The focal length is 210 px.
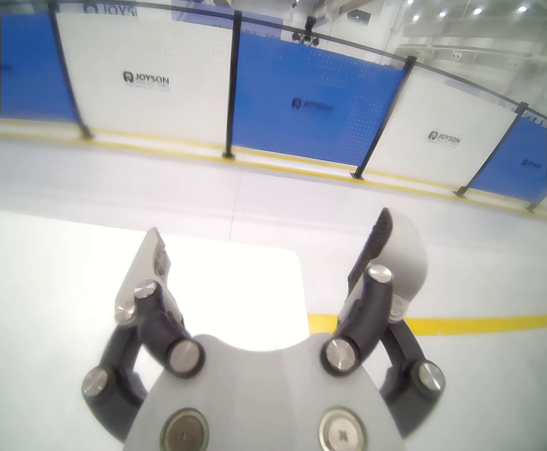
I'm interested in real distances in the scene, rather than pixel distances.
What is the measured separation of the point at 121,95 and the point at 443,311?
9.438 ft

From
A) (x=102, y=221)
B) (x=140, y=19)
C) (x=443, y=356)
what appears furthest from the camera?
(x=140, y=19)

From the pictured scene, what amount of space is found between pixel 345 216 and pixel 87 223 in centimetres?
176.5

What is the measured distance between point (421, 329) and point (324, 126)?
1716 millimetres

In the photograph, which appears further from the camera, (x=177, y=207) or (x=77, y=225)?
(x=177, y=207)

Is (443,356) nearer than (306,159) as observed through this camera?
Yes

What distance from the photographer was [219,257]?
0.443 m

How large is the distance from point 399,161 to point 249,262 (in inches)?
91.89

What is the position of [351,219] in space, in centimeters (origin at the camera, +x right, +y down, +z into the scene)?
(64.0, 5.8, 163.5)

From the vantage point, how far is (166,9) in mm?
1353

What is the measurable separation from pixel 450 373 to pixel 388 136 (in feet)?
6.270

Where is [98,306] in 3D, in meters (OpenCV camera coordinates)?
(-0.290, 0.159, 0.323)

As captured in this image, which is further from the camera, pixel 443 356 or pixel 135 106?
pixel 135 106

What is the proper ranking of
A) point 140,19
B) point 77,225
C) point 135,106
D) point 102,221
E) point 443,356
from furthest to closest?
point 135,106 → point 140,19 → point 102,221 → point 443,356 → point 77,225

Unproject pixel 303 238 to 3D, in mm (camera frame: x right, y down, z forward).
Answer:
(216, 179, 1395)

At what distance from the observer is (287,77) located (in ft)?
5.476

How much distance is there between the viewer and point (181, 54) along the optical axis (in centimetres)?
153.9

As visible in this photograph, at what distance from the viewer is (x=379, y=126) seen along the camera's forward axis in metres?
1.930

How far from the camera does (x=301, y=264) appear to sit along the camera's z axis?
124.2cm

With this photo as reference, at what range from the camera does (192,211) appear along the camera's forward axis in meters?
1.400

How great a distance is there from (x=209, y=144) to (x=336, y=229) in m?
1.436

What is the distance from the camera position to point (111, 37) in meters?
1.432

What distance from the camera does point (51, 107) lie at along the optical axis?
67.72 inches
